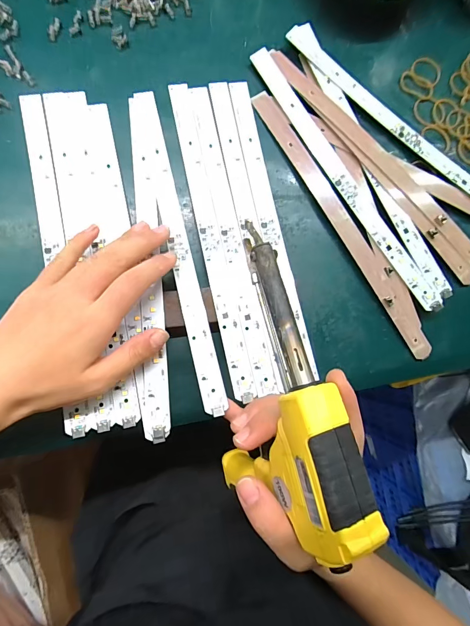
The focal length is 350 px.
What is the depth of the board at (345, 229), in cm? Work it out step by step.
Edges: (262, 92), (429, 355)
Actual size ~ 28.6 cm
Size in the image = sqrt((429 - 262)**2 + (355 - 92)**2) = 312 px
Distance from the camera = focal length * actual size / size in the image = 350 * 28.6 / 312 = 32.1 cm
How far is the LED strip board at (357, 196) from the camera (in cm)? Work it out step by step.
Edges: (255, 52), (435, 308)
Actual size ~ 29.0 cm
Size in the image = sqrt((435 - 255)**2 + (308 - 52)**2) = 313 px
Distance from the camera = focal length * actual size / size in the image = 350 * 29.0 / 313 = 32.4 cm
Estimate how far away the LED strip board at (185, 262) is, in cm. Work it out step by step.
Edges: (140, 92), (218, 416)
Actual size ~ 27.4 cm
Size in the image = sqrt((218 - 140)**2 + (416 - 92)**2) = 333 px
Distance from the camera = focal length * actual size / size in the image = 350 * 27.4 / 333 = 28.8 cm
